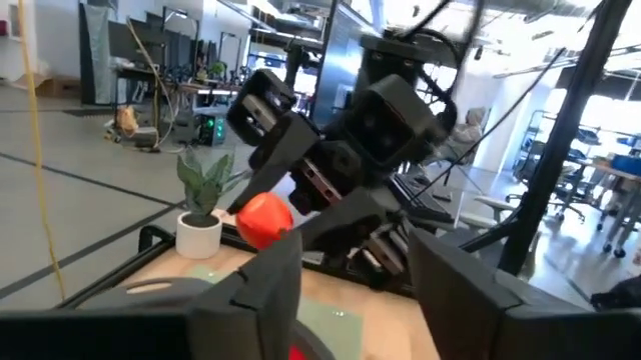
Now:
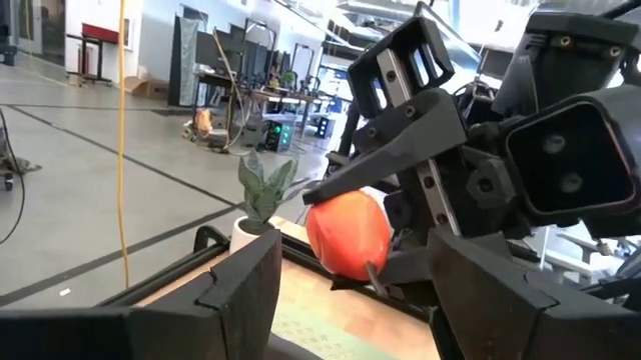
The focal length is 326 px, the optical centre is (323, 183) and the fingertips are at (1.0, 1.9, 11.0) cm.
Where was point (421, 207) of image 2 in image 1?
[314, 191]
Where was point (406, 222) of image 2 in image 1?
[309, 205]
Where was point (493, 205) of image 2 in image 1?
[353, 172]
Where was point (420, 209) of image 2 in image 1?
[314, 193]
